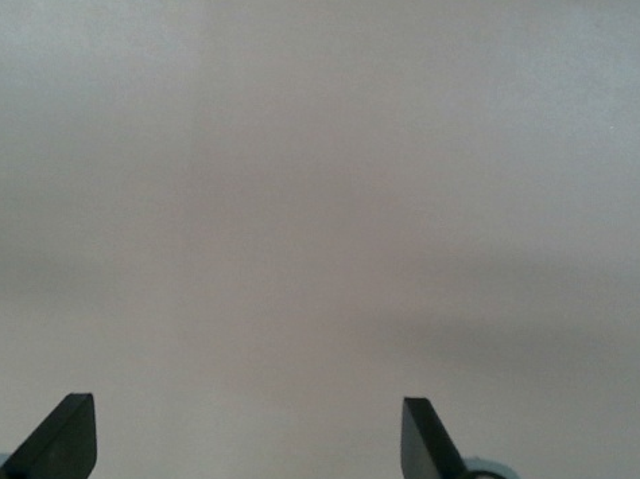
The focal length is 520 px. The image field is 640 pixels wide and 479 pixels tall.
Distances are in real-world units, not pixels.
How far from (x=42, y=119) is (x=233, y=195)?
8.50 inches

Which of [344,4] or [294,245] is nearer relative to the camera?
[344,4]

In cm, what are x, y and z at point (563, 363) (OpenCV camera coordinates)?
(27.4, 14.0, 60.7)

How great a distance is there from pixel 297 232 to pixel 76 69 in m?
0.284

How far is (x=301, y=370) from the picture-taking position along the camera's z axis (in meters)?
0.601

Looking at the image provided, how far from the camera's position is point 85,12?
50.0 centimetres

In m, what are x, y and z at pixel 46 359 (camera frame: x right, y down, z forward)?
(-0.318, 0.140, 0.590)

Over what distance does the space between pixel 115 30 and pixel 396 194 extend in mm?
334

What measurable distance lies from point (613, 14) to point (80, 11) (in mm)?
529

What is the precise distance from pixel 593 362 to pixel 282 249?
14.70 inches

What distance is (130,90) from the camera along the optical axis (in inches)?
20.47

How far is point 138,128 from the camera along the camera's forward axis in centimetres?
52.9

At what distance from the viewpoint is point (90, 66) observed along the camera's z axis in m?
0.513

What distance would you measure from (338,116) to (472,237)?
193mm

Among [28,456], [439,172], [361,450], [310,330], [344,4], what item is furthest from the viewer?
[361,450]

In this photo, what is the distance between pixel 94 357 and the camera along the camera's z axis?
0.591 metres

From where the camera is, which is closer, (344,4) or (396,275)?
(344,4)

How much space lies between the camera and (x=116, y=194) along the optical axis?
54.5cm

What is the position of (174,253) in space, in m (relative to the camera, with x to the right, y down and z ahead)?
(-0.159, 0.015, 0.563)

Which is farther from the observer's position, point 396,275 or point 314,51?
point 396,275

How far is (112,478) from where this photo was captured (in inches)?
24.81

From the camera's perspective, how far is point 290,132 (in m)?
0.536

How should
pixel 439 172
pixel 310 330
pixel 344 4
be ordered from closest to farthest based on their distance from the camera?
pixel 344 4
pixel 439 172
pixel 310 330
